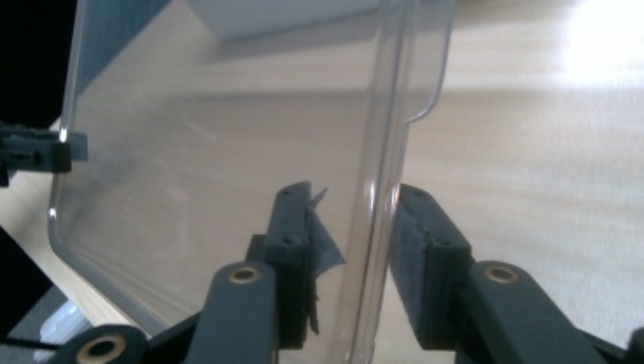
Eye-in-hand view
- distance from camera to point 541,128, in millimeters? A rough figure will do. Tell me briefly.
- About 162mm from the camera.
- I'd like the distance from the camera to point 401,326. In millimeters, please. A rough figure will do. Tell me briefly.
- Depth: 140mm.
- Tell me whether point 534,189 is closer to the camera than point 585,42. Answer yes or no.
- Yes.
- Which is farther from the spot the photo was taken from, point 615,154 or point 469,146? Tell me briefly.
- point 469,146
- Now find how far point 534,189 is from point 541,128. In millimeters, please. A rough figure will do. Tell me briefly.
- About 31mm, straight-line.
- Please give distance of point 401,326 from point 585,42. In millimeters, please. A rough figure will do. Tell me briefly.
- Straight line: 154mm.
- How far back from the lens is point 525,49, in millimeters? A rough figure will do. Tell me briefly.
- The depth is 192mm.
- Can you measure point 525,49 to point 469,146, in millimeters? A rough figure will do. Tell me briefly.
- It's about 64mm.
